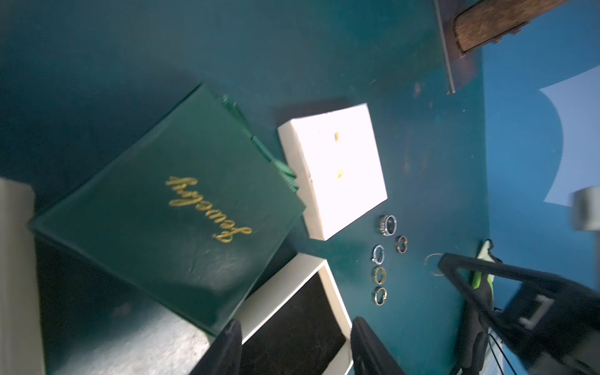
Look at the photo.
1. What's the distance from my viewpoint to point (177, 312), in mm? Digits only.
93
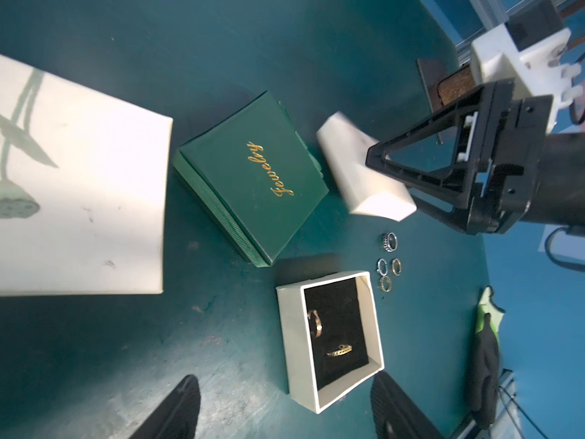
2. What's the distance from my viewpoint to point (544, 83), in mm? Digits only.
172
